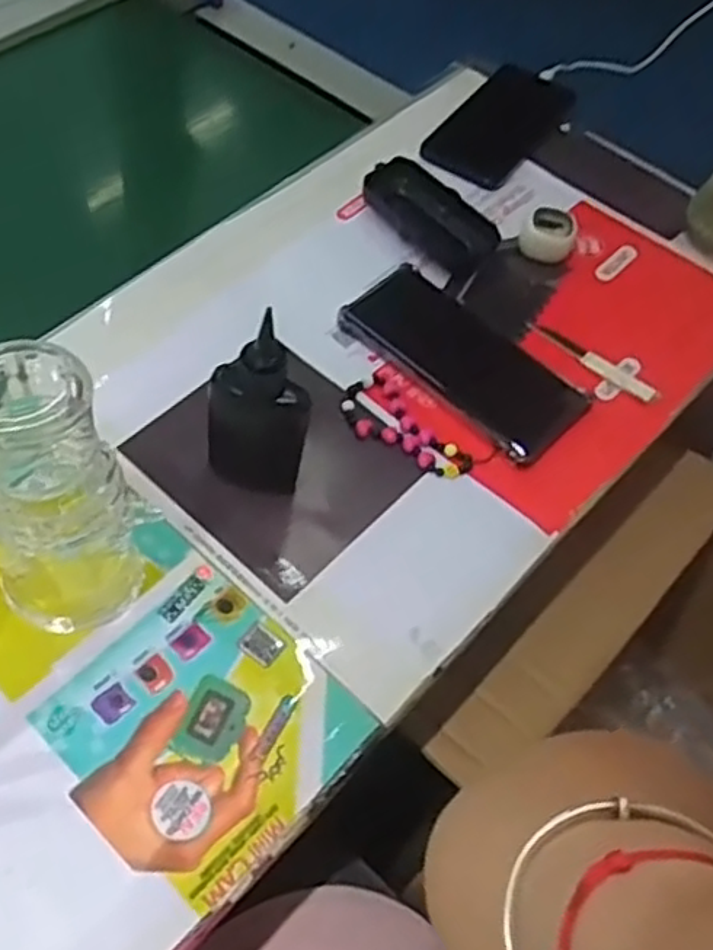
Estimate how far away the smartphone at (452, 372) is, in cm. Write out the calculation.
Edge pixels: (366, 291), (559, 438)
Physical size parallel to the image plane: about 16.5 cm
Apparent size = sqrt((559 - 366)^2 + (438 - 291)^2) = 243 px
Focal length: about 850 px
Distance = focal length * physical size / apparent size = 850 * 16.5 / 243 = 57.7 cm
